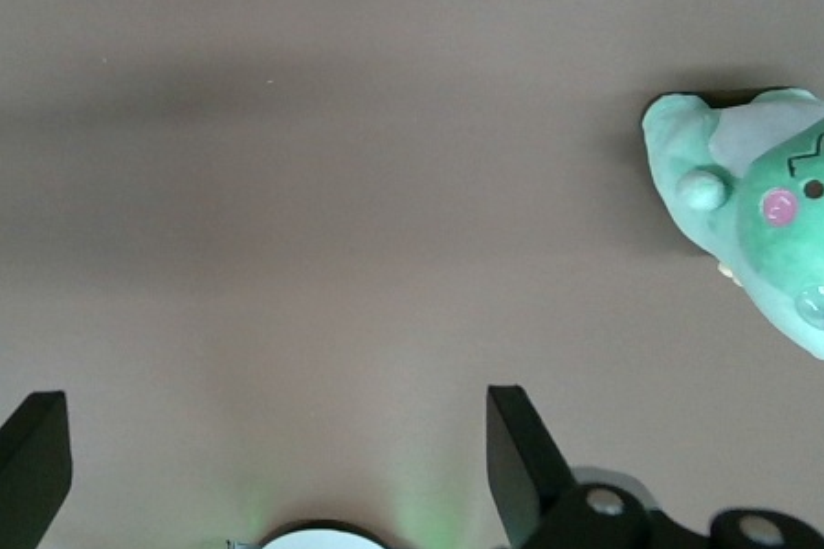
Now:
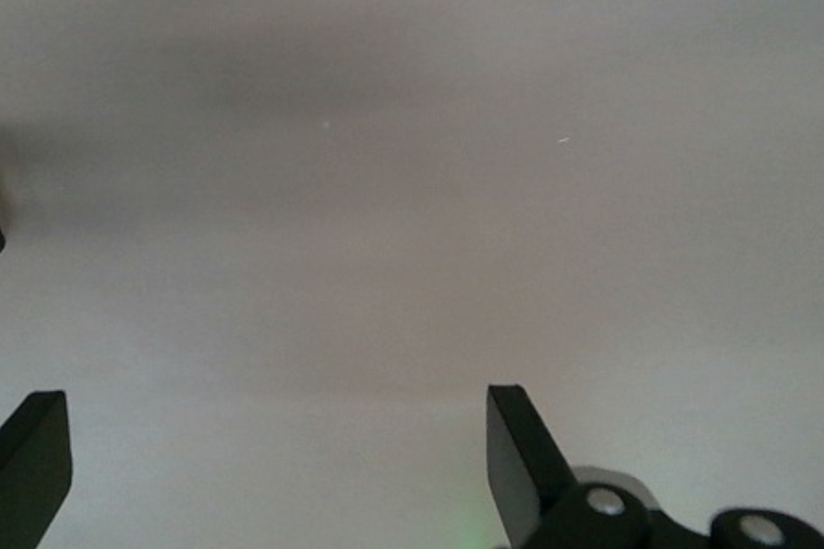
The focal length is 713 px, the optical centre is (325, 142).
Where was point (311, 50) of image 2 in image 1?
[91, 2]
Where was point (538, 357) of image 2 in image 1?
[269, 267]
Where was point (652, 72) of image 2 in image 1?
[320, 34]
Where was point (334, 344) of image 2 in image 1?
[114, 251]
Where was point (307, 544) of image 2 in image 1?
[99, 461]
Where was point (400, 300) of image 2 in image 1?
[162, 211]
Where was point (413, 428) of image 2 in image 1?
[180, 336]
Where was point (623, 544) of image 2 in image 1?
on the gripper
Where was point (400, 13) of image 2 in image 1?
out of view
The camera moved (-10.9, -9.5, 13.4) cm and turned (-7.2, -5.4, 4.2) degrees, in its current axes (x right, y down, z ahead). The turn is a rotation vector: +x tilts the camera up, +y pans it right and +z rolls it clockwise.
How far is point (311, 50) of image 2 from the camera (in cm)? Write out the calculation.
Match in image 1: (91, 2)
Lens distortion: small
With the camera's turn undone = (91, 2) rotated by (7.2, 5.4, -4.2) degrees = (145, -73)
Shift in x = 145 - 311 = -166 px
Pixels from centre = 145 - 325 = -180 px
Depth = (focal length × move right - pixels from centre × move ahead) / shift = (713 × (-10.9) - (-180) × 13.4) / (-166) = (-7771.7 - (-2412)) / (-166) = -5359.7 / (-166) = 32.3 cm
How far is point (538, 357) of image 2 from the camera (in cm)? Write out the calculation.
Match in image 1: (269, 267)
Lens distortion: small
With the camera's turn undone = (269, 267) rotated by (7.2, 5.4, -4.2) degrees = (343, 177)
Shift in x = 343 - 538 = -195 px
Pixels from centre = 343 - 325 = 18 px
Depth = (focal length × move right - pixels from centre × move ahead) / shift = (713 × (-10.9) - 18 × 13.4) / (-195) = (-7771.7 - 241.2) / (-195) = -8012.9 / (-195) = 41.1 cm
